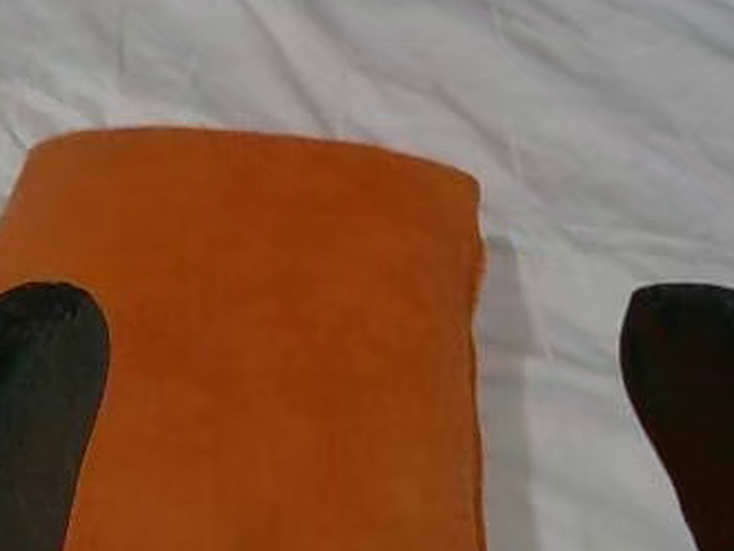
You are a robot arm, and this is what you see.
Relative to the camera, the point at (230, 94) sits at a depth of 58.7 centimetres.
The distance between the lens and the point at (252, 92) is 58.8 centimetres.
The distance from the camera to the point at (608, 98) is 59.4 centimetres.
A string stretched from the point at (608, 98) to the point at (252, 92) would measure 23.2 centimetres.
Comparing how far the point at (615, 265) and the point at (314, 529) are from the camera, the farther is the point at (615, 265).
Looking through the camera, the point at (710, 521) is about 8.9 centimetres away.
